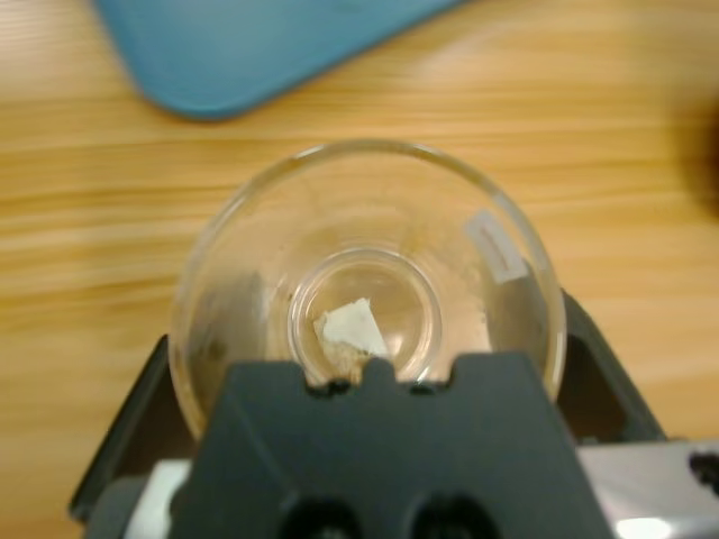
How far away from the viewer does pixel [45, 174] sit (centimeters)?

13.7 cm

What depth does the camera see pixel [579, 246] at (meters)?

0.158 m

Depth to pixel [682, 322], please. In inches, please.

6.3 in

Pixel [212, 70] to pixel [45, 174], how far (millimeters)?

84 mm

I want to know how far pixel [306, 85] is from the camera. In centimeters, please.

15.1 cm

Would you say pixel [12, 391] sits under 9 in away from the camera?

yes

